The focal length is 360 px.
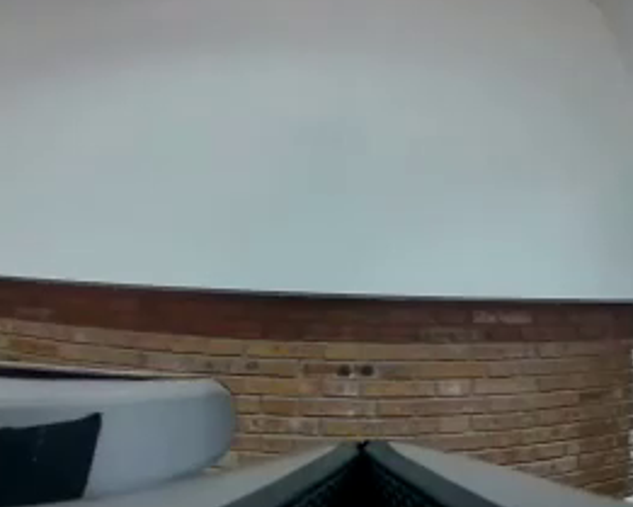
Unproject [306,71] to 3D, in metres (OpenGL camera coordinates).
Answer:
(-0.044, 0.643, -1.229)

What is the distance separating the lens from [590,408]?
1.051 meters

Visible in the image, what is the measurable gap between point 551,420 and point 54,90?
2.239 m

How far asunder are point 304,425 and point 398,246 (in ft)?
2.083

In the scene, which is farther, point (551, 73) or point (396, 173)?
point (551, 73)

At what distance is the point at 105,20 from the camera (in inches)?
52.54

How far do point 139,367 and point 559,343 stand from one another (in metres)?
1.452

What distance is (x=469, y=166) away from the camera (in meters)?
1.132

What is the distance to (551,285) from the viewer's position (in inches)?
40.73

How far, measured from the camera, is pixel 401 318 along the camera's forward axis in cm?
115.4

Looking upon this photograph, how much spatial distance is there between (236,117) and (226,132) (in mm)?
62

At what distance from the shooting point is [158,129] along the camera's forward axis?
1189mm

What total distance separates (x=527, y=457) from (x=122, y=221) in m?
1.555

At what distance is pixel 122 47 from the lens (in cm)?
129.0

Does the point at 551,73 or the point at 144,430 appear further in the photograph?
the point at 551,73

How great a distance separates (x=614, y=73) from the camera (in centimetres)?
123.6

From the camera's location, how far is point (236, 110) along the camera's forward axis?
1197mm

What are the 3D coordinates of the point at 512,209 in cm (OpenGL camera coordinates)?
(64.2, 14.8, -109.5)

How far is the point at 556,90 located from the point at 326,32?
0.935m

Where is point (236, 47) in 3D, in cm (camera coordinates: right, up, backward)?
(-30.9, 76.2, -126.5)
